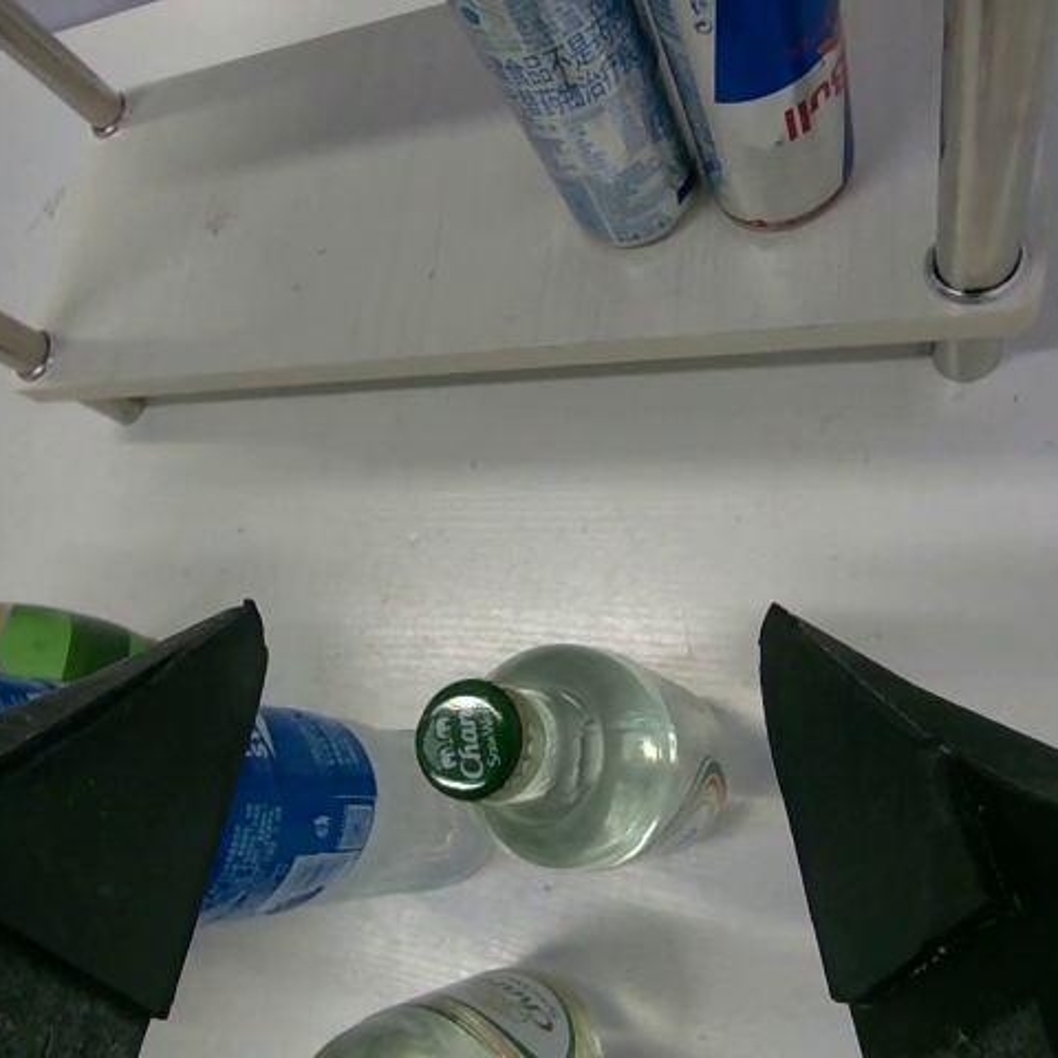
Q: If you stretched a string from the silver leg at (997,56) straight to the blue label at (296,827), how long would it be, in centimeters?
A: 26.3
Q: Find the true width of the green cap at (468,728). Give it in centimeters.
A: 2.6
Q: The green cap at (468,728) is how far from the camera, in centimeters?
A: 19.5
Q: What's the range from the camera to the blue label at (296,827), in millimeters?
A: 245
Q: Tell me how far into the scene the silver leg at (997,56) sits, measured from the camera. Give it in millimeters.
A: 194
